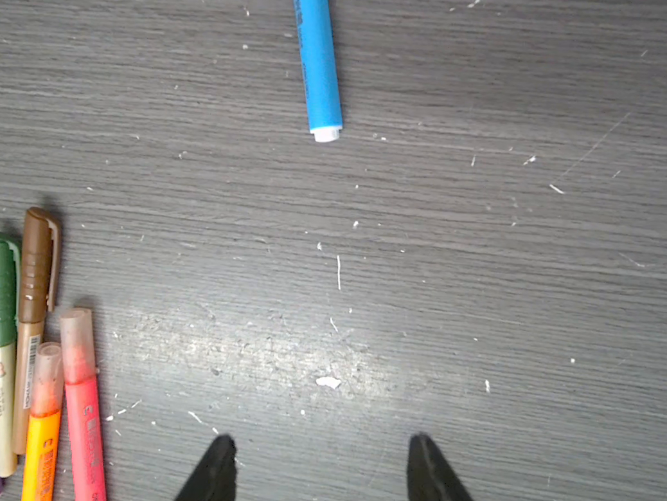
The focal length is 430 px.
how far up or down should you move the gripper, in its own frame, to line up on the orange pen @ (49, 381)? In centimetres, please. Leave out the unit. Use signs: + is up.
-9.9
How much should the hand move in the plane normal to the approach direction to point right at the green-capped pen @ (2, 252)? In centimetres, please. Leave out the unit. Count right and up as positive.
[-18.1, -3.6]
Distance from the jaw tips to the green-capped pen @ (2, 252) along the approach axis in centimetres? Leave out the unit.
13.5
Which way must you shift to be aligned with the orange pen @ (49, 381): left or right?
left
